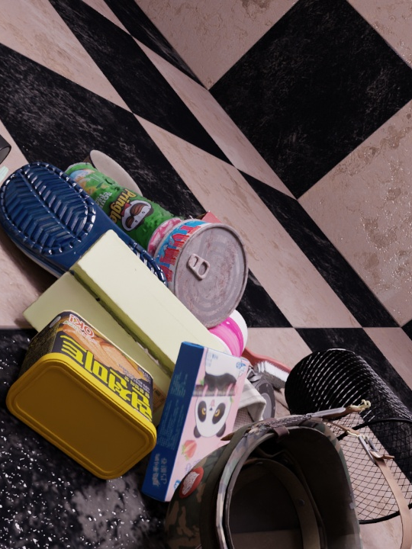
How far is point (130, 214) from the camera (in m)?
0.899
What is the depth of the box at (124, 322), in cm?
73.2
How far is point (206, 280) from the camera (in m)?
0.840
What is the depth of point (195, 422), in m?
0.689
